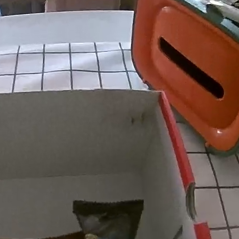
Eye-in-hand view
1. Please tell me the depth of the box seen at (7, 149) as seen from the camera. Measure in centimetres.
29.0 centimetres
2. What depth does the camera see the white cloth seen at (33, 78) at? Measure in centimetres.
44.0 centimetres
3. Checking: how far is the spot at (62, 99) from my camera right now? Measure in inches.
10.4 inches
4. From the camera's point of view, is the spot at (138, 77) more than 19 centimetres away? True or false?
true
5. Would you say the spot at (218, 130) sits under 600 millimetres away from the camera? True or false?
true
